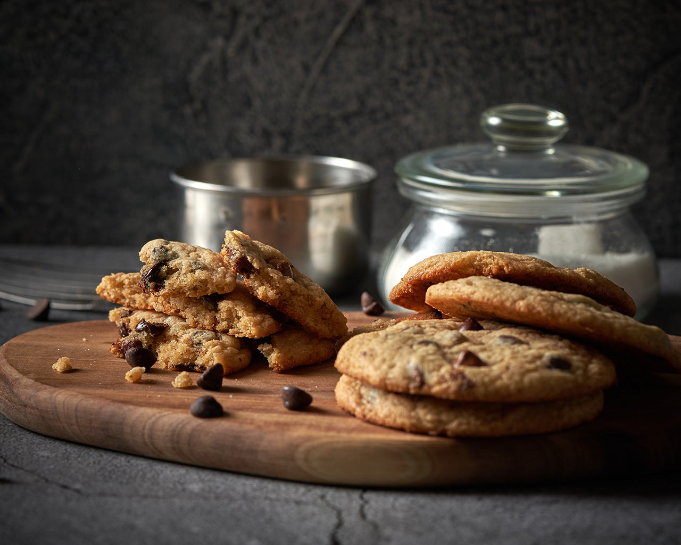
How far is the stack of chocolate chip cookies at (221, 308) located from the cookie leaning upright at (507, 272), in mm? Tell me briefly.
Somewhere around 97 millimetres.

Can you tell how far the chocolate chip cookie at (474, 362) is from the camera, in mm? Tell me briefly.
It's about 319 millimetres away.

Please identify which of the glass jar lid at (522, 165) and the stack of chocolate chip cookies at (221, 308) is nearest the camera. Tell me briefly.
The stack of chocolate chip cookies sits closer.

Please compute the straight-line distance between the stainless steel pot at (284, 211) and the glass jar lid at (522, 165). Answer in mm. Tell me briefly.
It comes to 102 millimetres.

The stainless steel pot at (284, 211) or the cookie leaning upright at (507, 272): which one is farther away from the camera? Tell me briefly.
the stainless steel pot

